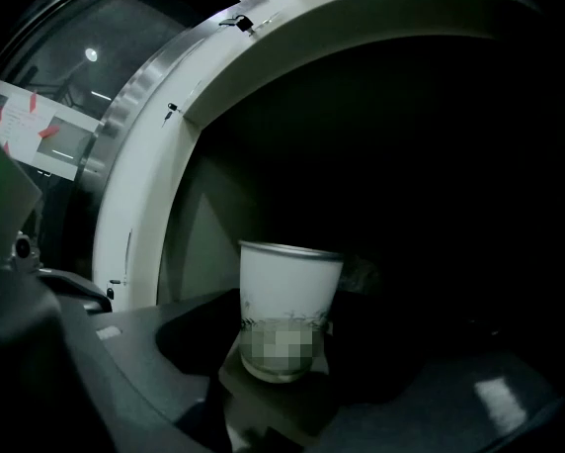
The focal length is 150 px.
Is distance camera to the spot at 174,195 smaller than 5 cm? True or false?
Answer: False.
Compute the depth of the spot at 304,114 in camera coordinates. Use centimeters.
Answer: 10.2
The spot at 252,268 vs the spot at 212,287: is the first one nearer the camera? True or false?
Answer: True.
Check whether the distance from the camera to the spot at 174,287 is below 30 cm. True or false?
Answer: True.
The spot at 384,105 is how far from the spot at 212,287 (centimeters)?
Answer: 26.9
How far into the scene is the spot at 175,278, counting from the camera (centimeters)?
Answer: 15.5
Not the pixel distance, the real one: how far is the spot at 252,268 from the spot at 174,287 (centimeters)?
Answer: 14.7
